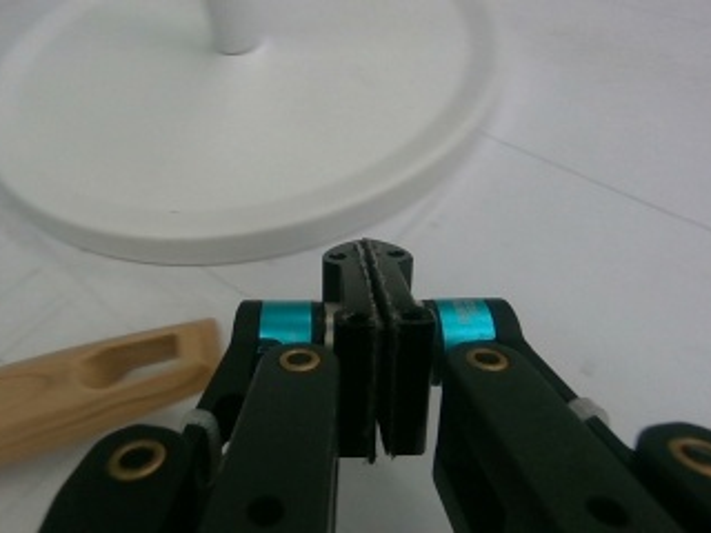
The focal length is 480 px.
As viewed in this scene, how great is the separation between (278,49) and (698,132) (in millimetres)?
149

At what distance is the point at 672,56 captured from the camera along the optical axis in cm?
19.2

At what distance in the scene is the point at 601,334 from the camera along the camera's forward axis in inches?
4.94

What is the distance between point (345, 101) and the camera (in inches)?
6.55

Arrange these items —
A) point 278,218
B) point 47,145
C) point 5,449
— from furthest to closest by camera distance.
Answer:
point 47,145 > point 278,218 > point 5,449

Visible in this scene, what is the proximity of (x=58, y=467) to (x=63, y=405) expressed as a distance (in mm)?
20

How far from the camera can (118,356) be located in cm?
11.2

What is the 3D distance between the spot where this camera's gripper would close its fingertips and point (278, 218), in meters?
0.039

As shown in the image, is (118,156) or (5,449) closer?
(5,449)

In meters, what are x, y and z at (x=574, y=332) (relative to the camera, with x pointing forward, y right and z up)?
(0.126, 0.054, -0.016)

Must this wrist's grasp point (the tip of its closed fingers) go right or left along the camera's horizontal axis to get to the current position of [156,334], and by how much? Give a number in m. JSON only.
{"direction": "left", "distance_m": 0.048}

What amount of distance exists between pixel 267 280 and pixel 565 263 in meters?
0.083

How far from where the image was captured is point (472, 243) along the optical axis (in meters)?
0.143

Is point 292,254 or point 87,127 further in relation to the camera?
point 87,127

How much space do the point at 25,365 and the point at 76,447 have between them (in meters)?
0.023

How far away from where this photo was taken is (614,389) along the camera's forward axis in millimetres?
117

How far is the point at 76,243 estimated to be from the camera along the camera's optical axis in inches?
5.66

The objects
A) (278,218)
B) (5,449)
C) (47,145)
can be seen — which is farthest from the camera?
(47,145)

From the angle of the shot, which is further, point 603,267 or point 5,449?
point 603,267

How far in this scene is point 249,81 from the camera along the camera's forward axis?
0.176 meters

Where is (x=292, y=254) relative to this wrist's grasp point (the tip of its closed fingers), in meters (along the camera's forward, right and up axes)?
(0.029, -0.018, 0.012)

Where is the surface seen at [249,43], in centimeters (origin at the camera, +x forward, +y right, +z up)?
(18.5, -4.2, 8.7)

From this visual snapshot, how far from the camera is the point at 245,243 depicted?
0.136 meters

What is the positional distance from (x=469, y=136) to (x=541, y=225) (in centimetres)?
3.7

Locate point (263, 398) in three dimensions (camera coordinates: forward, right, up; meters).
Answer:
(0.060, -0.012, -0.017)

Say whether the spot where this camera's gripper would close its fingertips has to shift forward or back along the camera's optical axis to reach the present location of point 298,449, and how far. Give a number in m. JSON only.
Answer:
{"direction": "back", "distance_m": 0.061}
